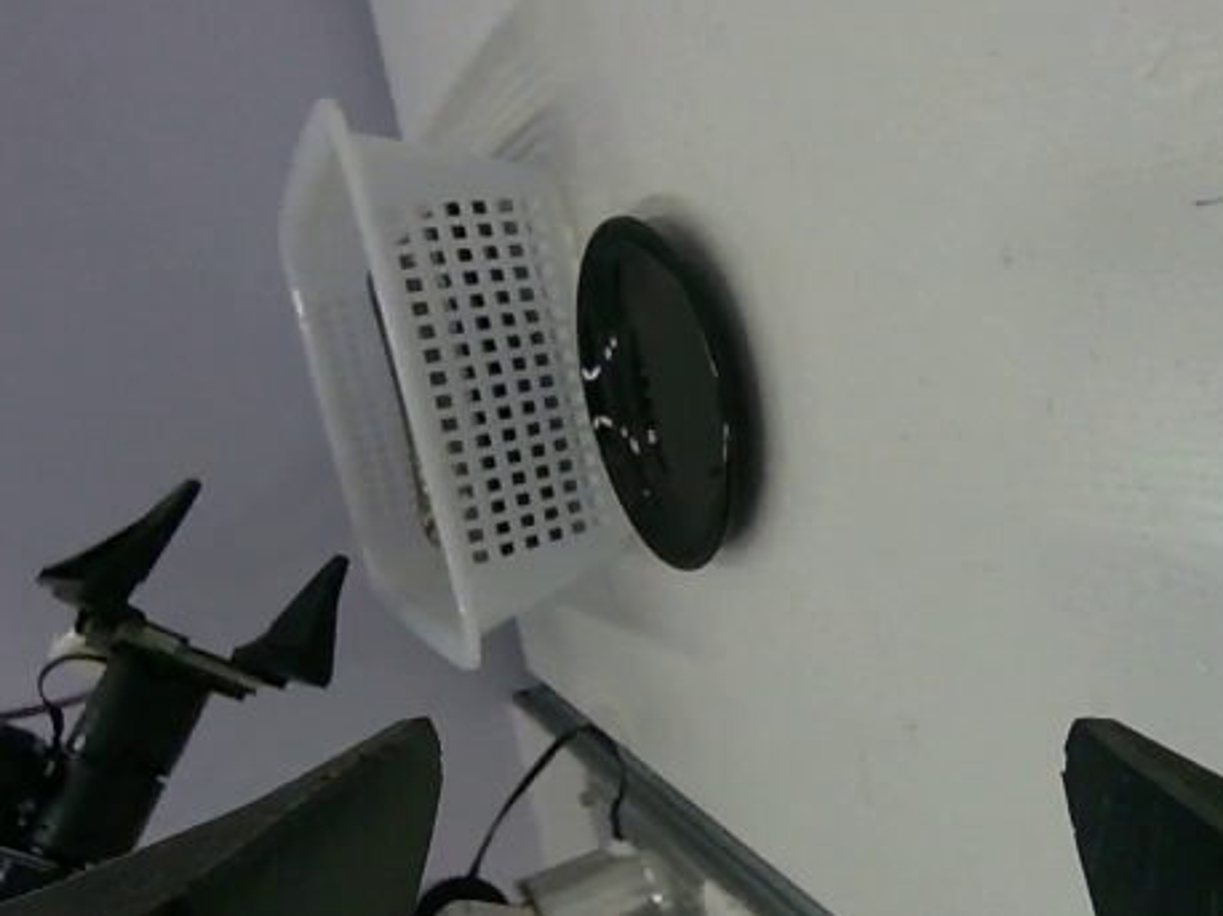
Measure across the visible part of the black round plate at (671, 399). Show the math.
Physical size: about 14.8 cm
Edge pixels: (609, 219), (703, 565)
Size in pixels = sqrt((703 - 609)^2 + (565 - 219)^2) = 359 px
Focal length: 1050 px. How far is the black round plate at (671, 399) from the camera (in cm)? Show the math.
Depth = focal length * physical size / size in pixels = 1050 * 14.8 / 359 = 43.3 cm
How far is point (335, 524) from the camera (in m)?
0.844
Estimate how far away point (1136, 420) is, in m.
0.240
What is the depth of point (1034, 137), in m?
0.244
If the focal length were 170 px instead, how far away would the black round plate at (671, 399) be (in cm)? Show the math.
Depth = focal length * physical size / size in pixels = 170 * 14.8 / 359 = 7.0 cm
